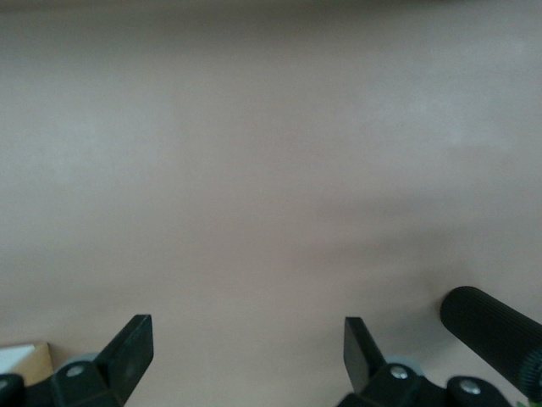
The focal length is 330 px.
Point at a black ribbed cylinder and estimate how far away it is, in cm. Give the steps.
Location: (505, 338)
Opposite edges: (484, 359), (522, 315)
Size in pixels = √((522 - 484)² + (359 - 315)²) = 58 px
Physical size ≈ 8.7 cm
Distance from the camera = focal length × physical size / size in pixels = 330 × 8.7 / 58 = 49.5 cm
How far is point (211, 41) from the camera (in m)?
0.524
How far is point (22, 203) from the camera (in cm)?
53.3
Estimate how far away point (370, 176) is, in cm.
57.3
